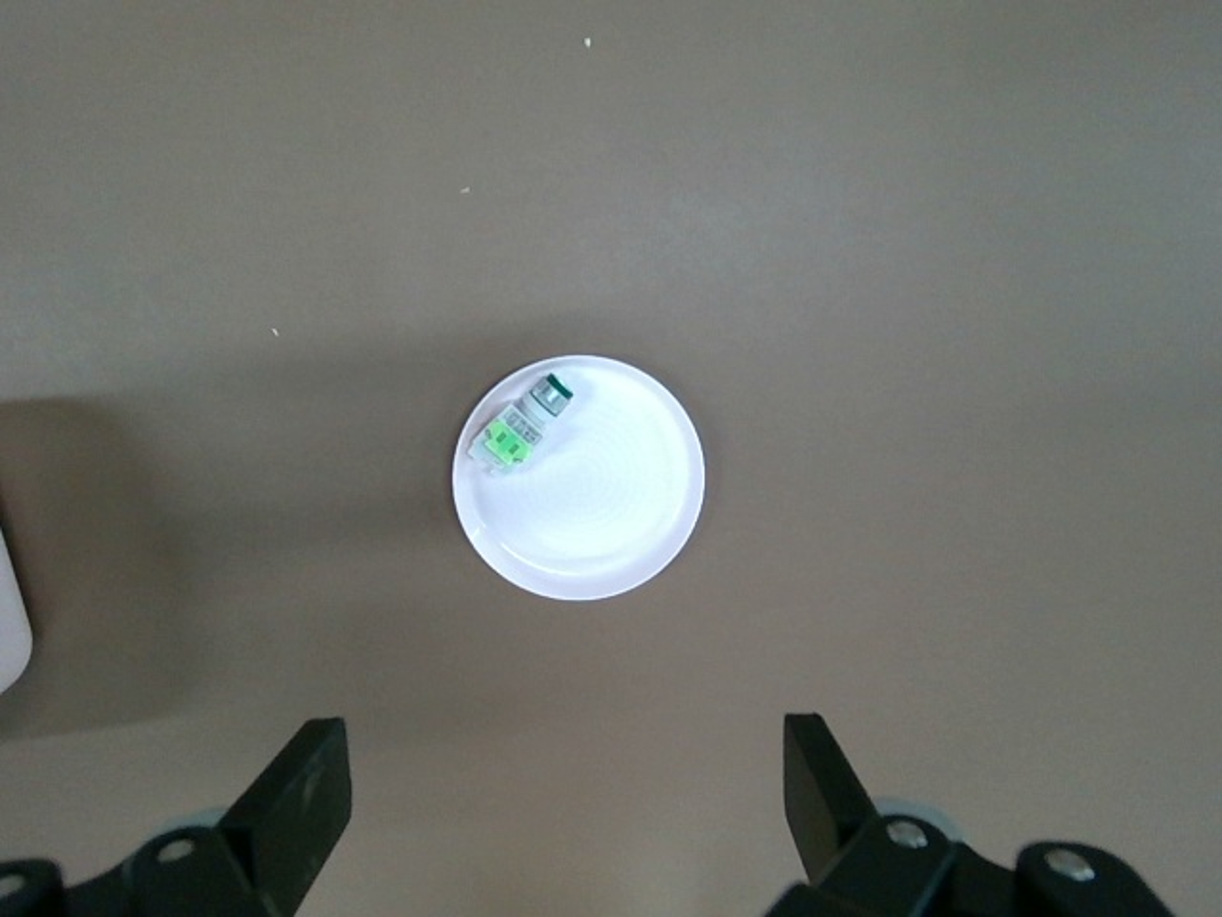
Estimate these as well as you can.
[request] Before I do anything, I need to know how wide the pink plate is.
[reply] 187 mm
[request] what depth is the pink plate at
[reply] 565 mm
